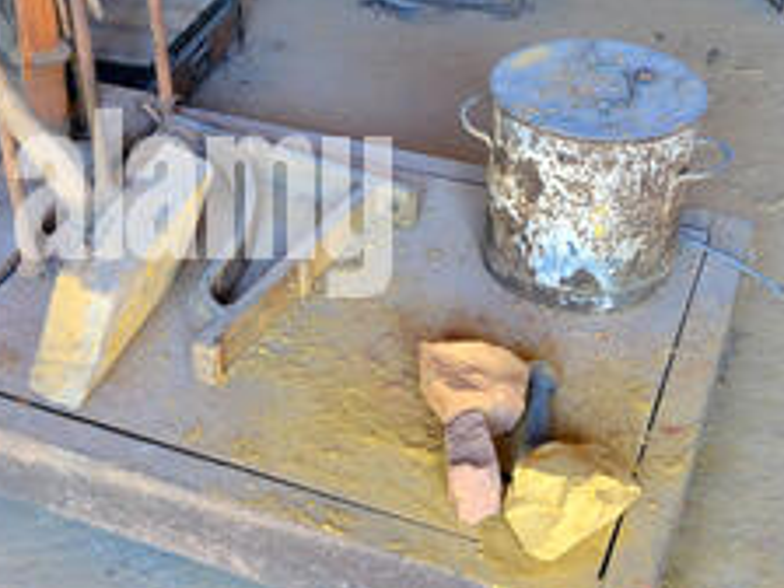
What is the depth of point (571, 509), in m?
2.393
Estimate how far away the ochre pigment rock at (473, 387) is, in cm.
270.9
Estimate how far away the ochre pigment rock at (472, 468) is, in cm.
245.9
